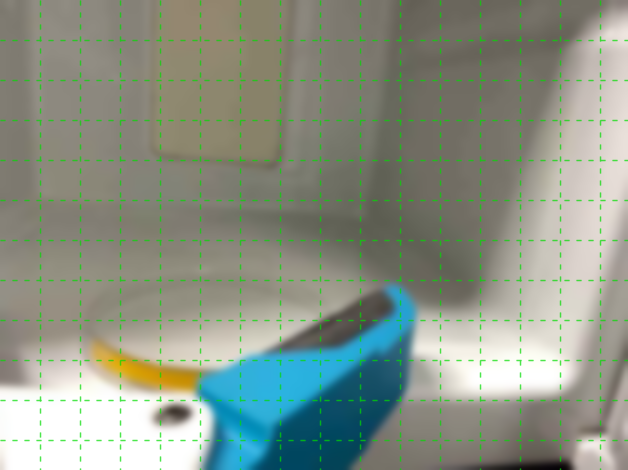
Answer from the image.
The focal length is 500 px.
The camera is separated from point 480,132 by 259 mm.
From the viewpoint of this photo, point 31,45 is 358 mm away.
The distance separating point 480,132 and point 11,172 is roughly 311 mm.
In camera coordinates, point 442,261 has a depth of 291 mm.
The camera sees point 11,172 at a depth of 353 mm.
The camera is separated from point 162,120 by 382 mm.
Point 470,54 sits 276 mm from the camera.
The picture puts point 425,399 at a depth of 171 mm.
